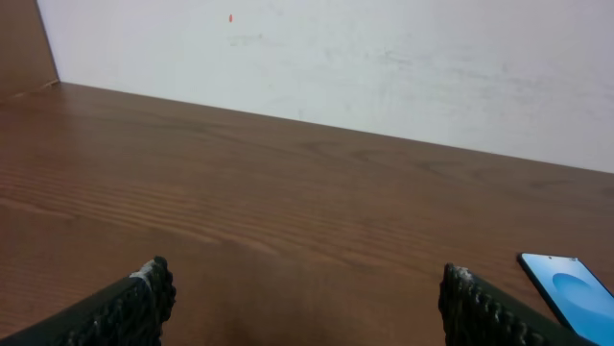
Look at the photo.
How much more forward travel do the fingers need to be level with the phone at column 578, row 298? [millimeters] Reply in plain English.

Measured along the approach axis, the fingertips are short of the phone at column 578, row 298 by 156 millimeters.

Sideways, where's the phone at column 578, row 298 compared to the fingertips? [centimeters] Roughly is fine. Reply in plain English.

With respect to the gripper tips, the lateral displacement of the phone at column 578, row 298 is 27 centimeters right.

